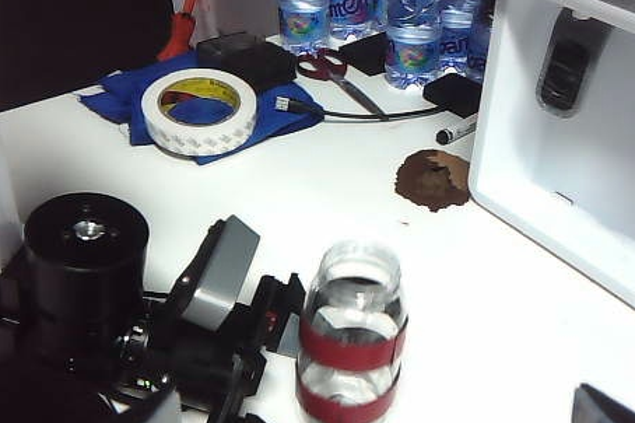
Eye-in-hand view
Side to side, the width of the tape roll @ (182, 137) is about 108mm.
